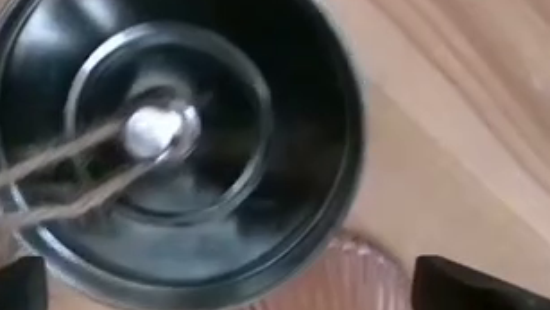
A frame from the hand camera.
What depth would a depth sensor at the camera report for point <455, 128>?
Answer: About 8 in
Estimate, in the real 3D scene, the distance from point <387, 264> to point <455, 128>.
Answer: About 2 in
please estimate depth for point <373, 215>
Answer: About 8 in
How far off is point <405, 301> from whoever took this picture?
Answer: About 8 in
Check whether the distance from the camera to point <454, 151> is below 4 in.
Answer: No
Need depth of point <411, 232> from the camera.
Answer: About 8 in
How far into the scene is point <389, 79>, counting from the camera?
Answer: About 8 in
